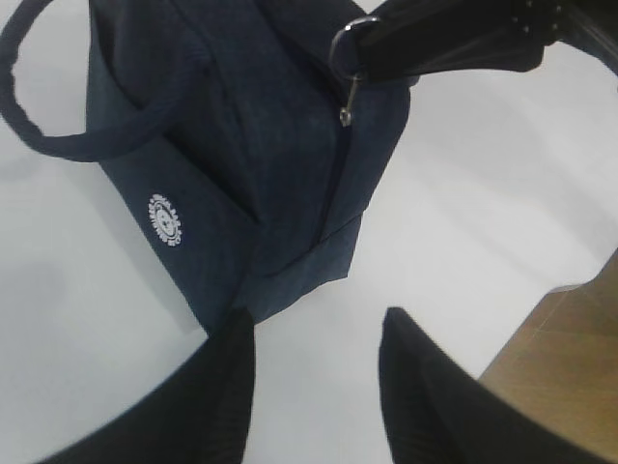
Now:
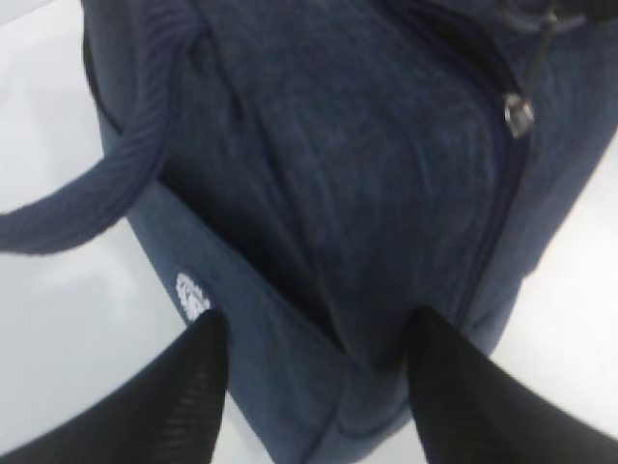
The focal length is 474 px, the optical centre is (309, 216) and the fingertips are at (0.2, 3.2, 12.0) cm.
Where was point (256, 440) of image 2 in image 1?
[190, 314]
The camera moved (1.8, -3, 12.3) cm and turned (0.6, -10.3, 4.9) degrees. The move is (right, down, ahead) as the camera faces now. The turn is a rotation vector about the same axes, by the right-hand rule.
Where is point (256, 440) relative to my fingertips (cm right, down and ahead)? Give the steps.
Same point in image 1: (190, 314)
Lens distortion: small
Corrected for the turn = (190, 314) rotated by (-0.6, 10.3, -4.9) degrees = (286, 323)
Disparity in y = 323 - 440 = -117 px
Pixels from centre = 323 - 216 = 107 px
Depth = (focal length * move down - pixels from centre * move ahead) / disparity = (474 * (-3) - 107 * 12.3) / (-117) = (-1422 - 1316.1) / (-117) = -2738.1 / (-117) = 23.4 cm
Right of the camera = (x - centre x) * depth / focal length = (256 - 309) * 23.4 / 474 = -2.6 cm
Down from the camera = (y - centre y) * depth / focal length = (440 - 216) * 23.4 / 474 = 11.1 cm
Offset = (right, down, depth) - fingertips = (-2.6, 11.1, 23.4) - (0.2, 3.2, 12.0) = (-2.8, 7.9, 11.4) cm
Would closing now pinch that exact spot? no
